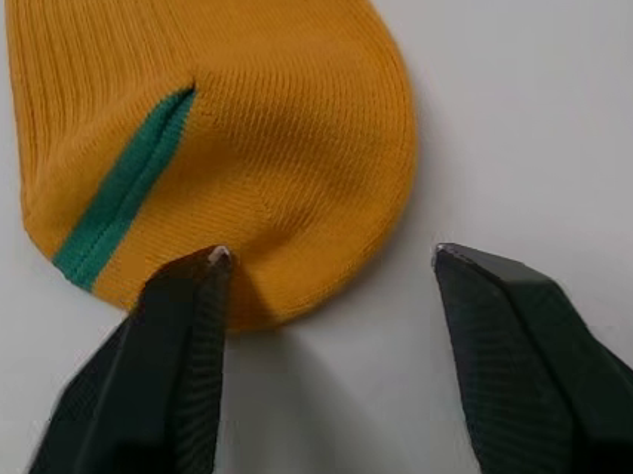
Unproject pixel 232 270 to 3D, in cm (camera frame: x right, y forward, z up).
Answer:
(-1.5, 9.9, -0.6)

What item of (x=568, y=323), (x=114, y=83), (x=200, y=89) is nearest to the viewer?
(x=568, y=323)

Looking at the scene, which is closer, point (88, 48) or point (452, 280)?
point (452, 280)

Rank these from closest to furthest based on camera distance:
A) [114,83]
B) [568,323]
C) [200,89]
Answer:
[568,323], [200,89], [114,83]

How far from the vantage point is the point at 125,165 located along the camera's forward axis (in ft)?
0.313

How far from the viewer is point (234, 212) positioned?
3.89 inches

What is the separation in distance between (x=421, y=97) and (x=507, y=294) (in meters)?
0.053

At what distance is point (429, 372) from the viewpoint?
0.317 feet

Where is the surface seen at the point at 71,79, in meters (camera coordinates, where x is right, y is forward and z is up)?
(-0.051, 0.115, 0.033)

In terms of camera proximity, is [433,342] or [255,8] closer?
[433,342]

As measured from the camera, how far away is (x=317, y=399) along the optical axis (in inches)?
3.80

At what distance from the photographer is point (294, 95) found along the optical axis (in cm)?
9.5

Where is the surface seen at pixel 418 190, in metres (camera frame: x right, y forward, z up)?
(0.019, 0.108, 0.009)

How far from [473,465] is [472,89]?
0.069 m

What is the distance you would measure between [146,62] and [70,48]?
1.9 cm

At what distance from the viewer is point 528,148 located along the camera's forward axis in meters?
0.110

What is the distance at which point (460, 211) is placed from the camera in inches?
4.18

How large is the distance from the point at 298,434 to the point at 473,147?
61mm

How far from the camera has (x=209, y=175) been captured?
9.8 centimetres

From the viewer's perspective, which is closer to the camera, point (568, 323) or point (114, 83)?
point (568, 323)

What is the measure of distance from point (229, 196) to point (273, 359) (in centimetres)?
2.9

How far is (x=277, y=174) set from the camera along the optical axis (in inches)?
3.88
